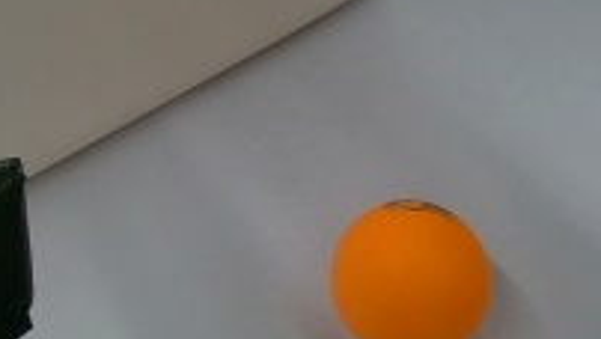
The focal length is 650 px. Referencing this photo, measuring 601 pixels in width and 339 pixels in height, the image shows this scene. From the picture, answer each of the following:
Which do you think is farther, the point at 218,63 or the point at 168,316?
the point at 218,63

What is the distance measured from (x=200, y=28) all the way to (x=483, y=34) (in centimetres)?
11.1

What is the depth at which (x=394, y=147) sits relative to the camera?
21.7 cm

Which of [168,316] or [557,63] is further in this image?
[557,63]

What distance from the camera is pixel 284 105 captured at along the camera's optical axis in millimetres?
227

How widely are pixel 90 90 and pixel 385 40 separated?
112 millimetres

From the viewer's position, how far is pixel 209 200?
0.207 meters

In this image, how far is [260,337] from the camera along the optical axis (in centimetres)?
18.2

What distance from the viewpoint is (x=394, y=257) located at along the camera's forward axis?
0.510 feet

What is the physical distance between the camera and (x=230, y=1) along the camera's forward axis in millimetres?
200

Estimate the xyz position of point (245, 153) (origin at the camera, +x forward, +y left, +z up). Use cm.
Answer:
(21.6, 1.9, 0.6)

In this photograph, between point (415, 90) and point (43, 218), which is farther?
point (415, 90)

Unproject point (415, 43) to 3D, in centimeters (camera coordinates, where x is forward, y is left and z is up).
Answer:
(24.3, -4.3, 4.8)

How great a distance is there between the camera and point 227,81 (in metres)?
0.234

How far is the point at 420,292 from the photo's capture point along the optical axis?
0.504 feet

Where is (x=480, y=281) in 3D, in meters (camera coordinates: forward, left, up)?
(0.157, -0.043, -0.026)

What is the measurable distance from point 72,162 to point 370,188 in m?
0.099

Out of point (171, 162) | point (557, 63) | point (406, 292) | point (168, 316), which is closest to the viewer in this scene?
point (406, 292)

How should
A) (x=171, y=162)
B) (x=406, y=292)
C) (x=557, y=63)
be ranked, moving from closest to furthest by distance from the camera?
1. (x=406, y=292)
2. (x=171, y=162)
3. (x=557, y=63)

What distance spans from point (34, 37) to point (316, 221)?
9.7cm

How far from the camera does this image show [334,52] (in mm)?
241

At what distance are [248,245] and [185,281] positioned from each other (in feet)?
0.070
